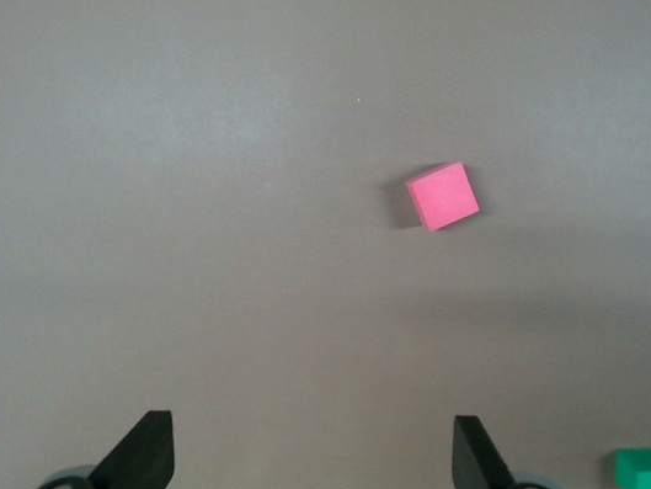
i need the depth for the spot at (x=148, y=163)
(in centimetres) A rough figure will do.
61 cm.

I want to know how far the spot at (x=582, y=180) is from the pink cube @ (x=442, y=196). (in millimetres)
190 mm.

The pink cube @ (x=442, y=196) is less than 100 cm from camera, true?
Yep.

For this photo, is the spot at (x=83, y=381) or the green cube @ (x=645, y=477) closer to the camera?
The green cube @ (x=645, y=477).

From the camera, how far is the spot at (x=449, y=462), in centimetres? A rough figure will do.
64 cm.

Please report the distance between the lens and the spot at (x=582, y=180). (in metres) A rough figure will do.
0.57 m.

